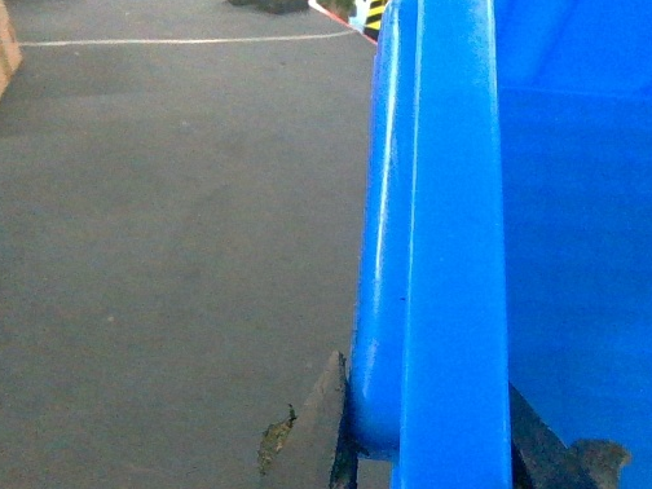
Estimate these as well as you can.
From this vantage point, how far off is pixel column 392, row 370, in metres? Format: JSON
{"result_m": 0.080}

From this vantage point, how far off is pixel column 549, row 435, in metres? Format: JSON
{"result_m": 0.073}

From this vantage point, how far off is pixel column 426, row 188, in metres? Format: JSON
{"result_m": 0.082}

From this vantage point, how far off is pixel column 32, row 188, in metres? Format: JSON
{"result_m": 0.711}

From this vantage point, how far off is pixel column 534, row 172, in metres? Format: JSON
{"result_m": 0.272}

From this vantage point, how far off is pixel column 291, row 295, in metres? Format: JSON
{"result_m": 0.545}

